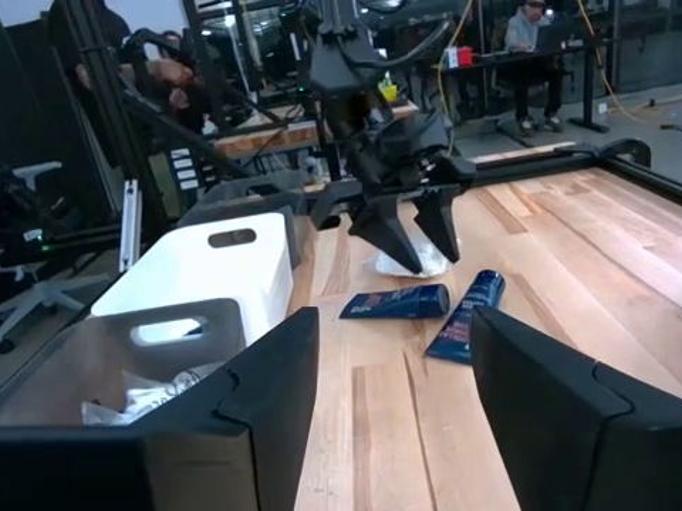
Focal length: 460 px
Of the point at x=415, y=365 and the point at x=154, y=206, the one nearer the lens is the point at x=415, y=365.
The camera depth at the point at x=326, y=372 is 0.378 m.
Measured from the camera, the point at x=479, y=114 sits behind the point at x=337, y=410 by 3.666 m.
